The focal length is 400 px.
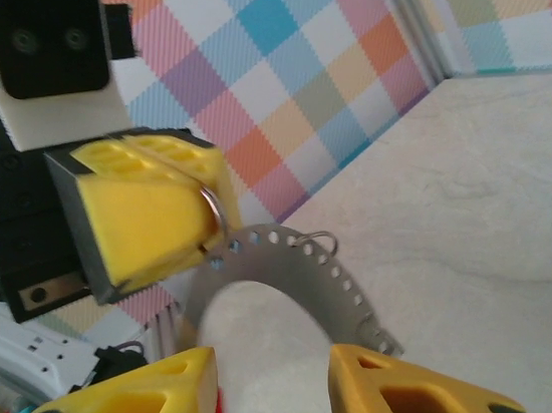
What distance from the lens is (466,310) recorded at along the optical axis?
0.389 metres

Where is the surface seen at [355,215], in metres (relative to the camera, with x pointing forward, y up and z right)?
(0.630, -0.014, 0.126)

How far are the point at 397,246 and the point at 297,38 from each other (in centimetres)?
44.4

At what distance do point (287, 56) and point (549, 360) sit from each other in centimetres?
62.2

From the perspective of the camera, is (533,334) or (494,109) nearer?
(533,334)

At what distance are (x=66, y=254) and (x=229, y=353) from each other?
1.460 ft

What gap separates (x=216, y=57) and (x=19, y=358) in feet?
1.790

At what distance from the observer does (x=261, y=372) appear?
491mm

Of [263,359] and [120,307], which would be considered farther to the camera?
[120,307]

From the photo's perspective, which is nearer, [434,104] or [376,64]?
[434,104]

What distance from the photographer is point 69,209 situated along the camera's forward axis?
136 millimetres

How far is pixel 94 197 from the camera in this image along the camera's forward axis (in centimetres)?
11.1

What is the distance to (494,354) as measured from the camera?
13.46 inches

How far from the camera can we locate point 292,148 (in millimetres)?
793

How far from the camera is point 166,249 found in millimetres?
112

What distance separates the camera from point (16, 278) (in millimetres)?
148

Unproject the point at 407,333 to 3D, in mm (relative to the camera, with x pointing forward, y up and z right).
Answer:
(408, -132, 137)
